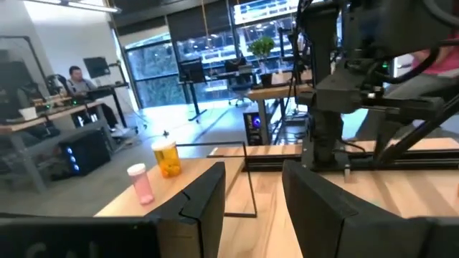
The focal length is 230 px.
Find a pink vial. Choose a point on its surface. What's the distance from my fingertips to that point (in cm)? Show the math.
Where the fingertips would meet: pixel (253, 171), depth ≈ 11.0 cm
Pink vial: pixel (136, 171), depth ≈ 34.8 cm
Forward = object depth − fingertip depth = 34.8 − 11.0 = 23.8 cm
Right of the fingertips ≈ -15.3 cm
Down from the fingertips ≈ 4.2 cm
Total distance = √(forward² + right² + down²) = √(23.8² + (-15.3)² + 4.2²) = 28.6 cm
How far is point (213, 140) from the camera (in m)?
3.215
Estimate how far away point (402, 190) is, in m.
0.507
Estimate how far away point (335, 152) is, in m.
0.652
